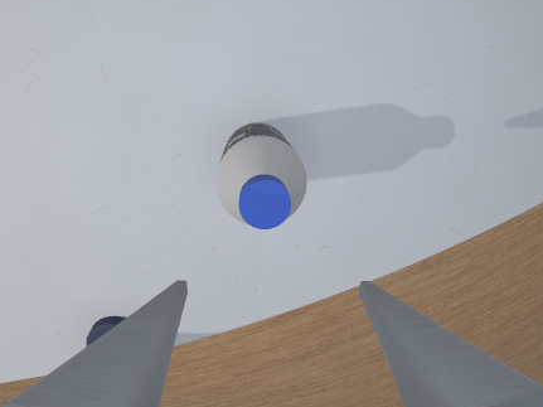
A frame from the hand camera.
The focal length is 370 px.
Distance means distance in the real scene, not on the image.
distance from the spot at (256, 140) to the spot at (534, 90) is roughly 352mm
In camera coordinates, the spot at (365, 34) has a depth of 324mm.
The estimated distance from the bottle @ (262, 189) to the spot at (242, 363) is 1580mm.
With the bottle @ (262, 189) set to zero depth, the spot at (355, 389) sits at 1500mm.
Seen from the camera, the spot at (242, 363) lies at a depth of 1596mm.
As the crow flies, the spot at (365, 34) to the spot at (296, 177) is 182mm.
